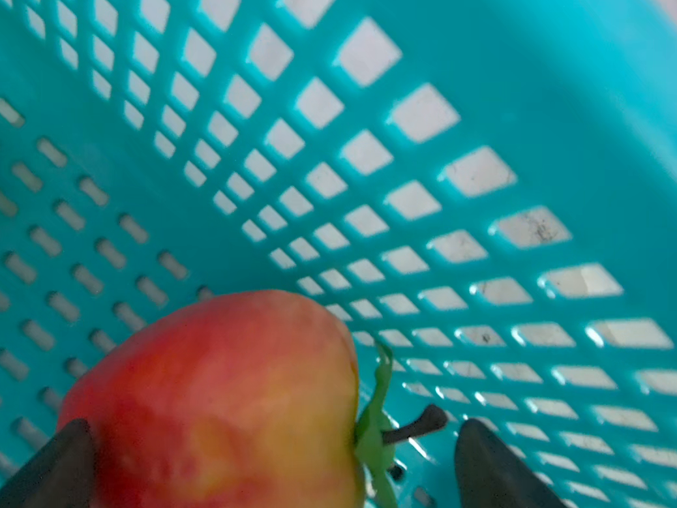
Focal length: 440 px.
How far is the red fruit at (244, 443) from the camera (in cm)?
8.8
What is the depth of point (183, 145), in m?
0.11
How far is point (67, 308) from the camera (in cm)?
12.2
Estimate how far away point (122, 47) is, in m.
0.10
